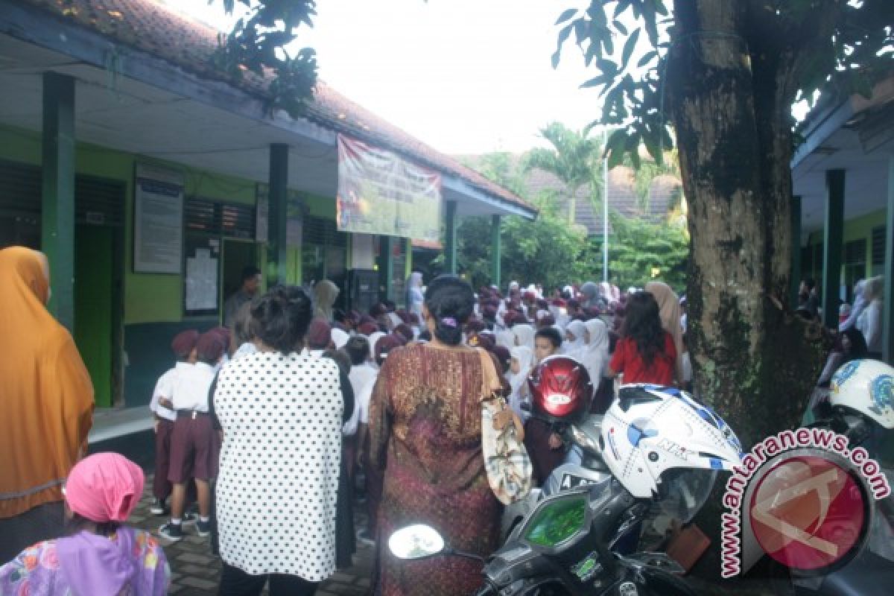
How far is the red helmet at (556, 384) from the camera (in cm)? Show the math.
Edge pixels: (560, 354), (560, 423)
Physical size ≈ 25.2 cm
Apparent size = 423 - 354 = 69 px
Focal length ≈ 760 px
Depth = focal length · physical size / apparent size = 760 · 25.2 / 69 = 277.6 cm
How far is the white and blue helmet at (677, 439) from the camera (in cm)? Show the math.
Edge pixels: (600, 446), (741, 446)
Physical size ≈ 36.6 cm
Apparent size = 741 - 600 = 141 px
Depth = focal length · physical size / apparent size = 760 · 36.6 / 141 = 197.3 cm
